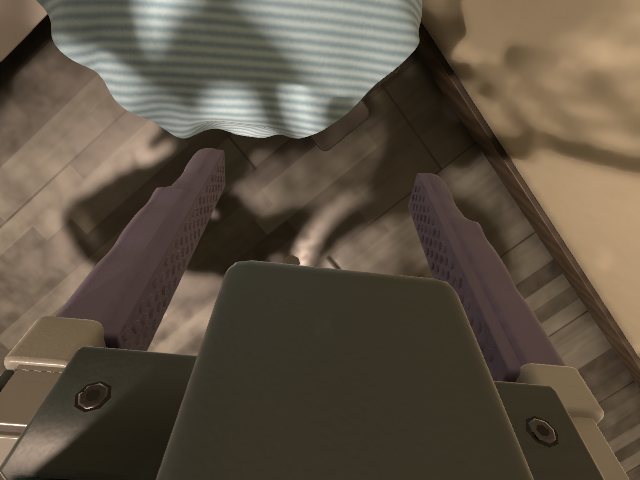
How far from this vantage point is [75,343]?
2.80 inches

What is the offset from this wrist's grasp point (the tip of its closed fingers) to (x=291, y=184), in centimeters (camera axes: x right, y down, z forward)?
(-4.8, -6.7, 47.9)

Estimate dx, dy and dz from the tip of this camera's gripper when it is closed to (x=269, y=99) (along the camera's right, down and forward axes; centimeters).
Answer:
(-3.4, -7.0, 9.7)

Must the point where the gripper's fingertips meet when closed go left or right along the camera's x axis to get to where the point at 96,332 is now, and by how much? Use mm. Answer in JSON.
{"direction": "left", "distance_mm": 43}

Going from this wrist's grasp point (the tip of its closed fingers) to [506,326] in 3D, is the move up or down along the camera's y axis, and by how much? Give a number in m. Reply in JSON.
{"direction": "down", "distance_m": 0.047}

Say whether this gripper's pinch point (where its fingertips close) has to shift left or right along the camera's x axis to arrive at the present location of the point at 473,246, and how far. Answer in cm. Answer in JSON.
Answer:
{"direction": "right", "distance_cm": 4.7}

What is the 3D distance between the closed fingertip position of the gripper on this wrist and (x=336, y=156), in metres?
0.483

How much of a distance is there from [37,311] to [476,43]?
81.4 centimetres

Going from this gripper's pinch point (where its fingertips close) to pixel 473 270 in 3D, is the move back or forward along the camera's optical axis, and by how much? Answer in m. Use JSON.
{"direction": "back", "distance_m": 0.056}

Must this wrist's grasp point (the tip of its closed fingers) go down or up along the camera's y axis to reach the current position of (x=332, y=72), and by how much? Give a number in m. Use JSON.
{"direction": "up", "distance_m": 0.085}

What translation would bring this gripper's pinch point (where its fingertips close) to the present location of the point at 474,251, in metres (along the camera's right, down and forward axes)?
(0.047, 0.030, -0.050)

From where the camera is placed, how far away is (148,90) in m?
0.265

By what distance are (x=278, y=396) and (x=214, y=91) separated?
25.9cm

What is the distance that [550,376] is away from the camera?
0.261 feet

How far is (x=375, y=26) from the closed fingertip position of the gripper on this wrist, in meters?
0.145

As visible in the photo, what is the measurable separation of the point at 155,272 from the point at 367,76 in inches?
8.77

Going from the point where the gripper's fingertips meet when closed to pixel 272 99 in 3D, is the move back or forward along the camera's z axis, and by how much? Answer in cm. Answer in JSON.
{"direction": "forward", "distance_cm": 9.7}

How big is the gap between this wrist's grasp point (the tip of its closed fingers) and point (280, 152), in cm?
48.4

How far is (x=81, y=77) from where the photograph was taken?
0.595 meters

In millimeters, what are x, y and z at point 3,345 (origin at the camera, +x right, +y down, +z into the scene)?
(-581, 194, 708)
